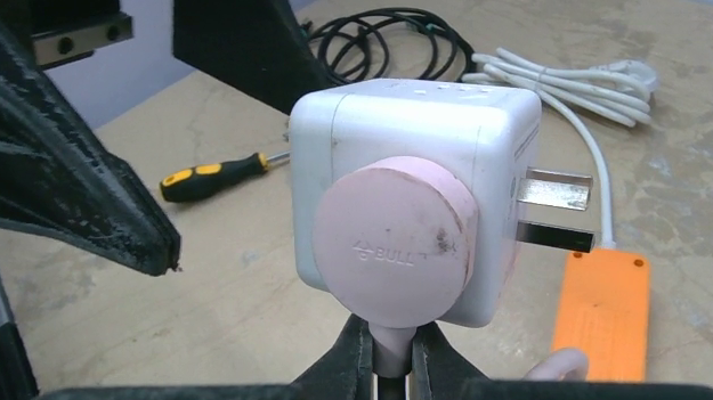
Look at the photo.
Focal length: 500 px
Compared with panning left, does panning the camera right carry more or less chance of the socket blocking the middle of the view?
More.
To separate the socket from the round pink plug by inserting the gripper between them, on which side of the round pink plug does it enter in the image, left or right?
Right.
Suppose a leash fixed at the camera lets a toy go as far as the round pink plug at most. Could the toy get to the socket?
No.
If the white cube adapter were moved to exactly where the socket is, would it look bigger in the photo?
No.
